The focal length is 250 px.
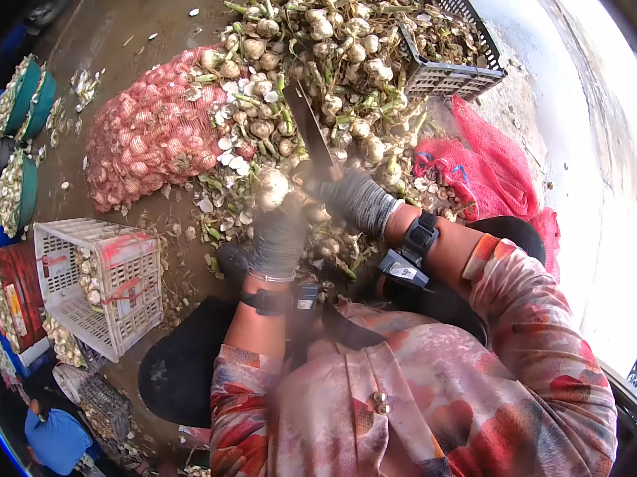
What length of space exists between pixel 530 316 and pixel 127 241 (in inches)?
33.20

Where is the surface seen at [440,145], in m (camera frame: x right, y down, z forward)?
(0.333, -0.255, 0.575)

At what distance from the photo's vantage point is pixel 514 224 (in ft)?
0.963

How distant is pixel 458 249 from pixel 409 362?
14.4 cm

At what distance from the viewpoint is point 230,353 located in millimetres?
291

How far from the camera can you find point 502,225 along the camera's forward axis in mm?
308

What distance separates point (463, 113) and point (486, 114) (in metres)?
0.146

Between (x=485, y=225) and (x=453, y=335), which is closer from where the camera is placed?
(x=453, y=335)

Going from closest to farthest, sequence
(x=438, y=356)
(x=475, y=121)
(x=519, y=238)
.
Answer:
(x=438, y=356) → (x=519, y=238) → (x=475, y=121)

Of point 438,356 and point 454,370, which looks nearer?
point 454,370

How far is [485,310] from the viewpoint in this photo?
0.814 ft

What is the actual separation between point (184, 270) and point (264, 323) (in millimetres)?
517

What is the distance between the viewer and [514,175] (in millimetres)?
562

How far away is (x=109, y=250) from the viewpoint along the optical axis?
445mm

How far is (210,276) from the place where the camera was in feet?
2.293

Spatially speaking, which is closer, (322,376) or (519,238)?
(322,376)

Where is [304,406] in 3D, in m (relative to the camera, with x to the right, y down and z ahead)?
(-0.013, 0.158, 0.190)

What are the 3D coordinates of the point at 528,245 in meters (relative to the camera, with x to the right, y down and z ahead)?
(0.309, 0.008, 0.261)

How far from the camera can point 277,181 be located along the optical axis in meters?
0.287

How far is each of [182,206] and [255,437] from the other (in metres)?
0.671

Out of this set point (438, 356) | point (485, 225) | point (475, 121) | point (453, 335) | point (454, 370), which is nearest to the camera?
point (454, 370)

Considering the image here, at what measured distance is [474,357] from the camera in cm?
17.7

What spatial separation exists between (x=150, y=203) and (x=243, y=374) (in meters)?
0.679
